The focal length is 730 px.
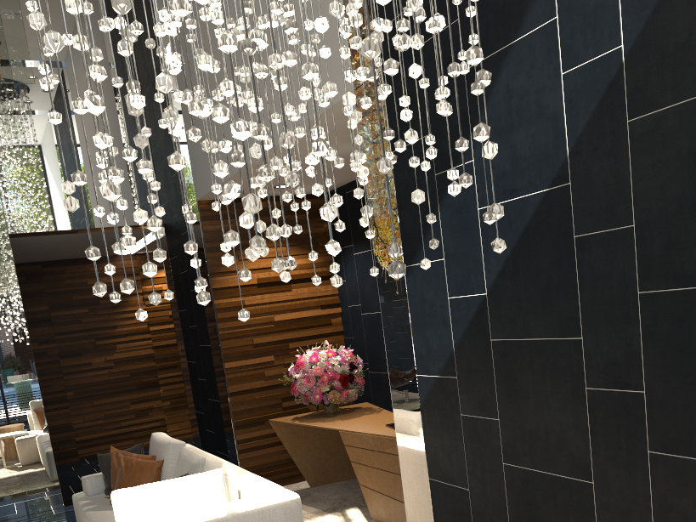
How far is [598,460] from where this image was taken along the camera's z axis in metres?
2.65

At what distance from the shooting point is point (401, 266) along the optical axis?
172 centimetres

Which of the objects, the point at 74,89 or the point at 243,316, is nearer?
the point at 243,316

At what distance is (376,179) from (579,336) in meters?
1.61

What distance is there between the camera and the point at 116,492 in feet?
12.6

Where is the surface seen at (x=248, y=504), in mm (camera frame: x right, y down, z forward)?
(-559, 1335, 3913)

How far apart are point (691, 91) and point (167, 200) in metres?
6.31

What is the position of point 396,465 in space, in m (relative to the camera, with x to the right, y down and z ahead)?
(0.34, 1.43, 5.04)

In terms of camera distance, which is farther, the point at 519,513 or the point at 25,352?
the point at 25,352

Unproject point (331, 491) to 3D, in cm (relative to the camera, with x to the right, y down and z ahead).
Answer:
(-16, 211, 655)

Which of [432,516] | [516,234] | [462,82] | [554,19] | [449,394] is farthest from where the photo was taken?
[432,516]

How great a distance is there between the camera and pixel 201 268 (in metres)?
7.12

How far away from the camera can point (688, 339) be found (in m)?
2.30

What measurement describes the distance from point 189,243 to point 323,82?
8.75 ft

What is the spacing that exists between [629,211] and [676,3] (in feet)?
1.95

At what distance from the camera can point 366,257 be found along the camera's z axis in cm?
690

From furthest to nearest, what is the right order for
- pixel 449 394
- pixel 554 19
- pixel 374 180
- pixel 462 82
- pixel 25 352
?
pixel 25 352 → pixel 374 180 → pixel 449 394 → pixel 462 82 → pixel 554 19

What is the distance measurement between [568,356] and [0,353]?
6.28 metres

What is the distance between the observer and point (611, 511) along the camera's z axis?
260cm

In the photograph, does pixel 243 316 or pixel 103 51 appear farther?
pixel 103 51

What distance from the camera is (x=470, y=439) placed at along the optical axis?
3388 mm

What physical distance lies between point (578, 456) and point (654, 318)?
66cm

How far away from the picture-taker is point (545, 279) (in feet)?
9.45
